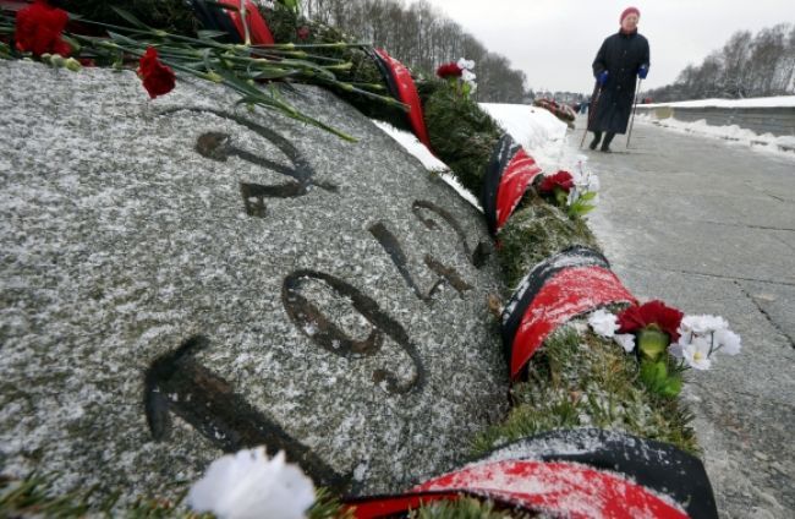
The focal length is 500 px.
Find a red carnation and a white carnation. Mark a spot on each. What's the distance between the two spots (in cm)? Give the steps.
Red carnation: at (651, 317), depth ≈ 51.0 cm
White carnation: at (702, 324), depth ≈ 50.7 cm
Gap across the image ≈ 5.1 cm
Depth gap = 51.0 − 50.7 = 0.3 cm
Total distance = √(gap across the image² + depth gap²) = √(5.1² + 0.3²) = 5.1 cm
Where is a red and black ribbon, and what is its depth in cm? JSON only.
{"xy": [557, 300], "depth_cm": 57.4}
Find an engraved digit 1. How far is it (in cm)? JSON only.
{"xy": [220, 411], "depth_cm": 40.2}
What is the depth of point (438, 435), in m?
0.492
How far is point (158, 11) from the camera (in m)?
0.785
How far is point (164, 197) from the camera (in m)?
0.484
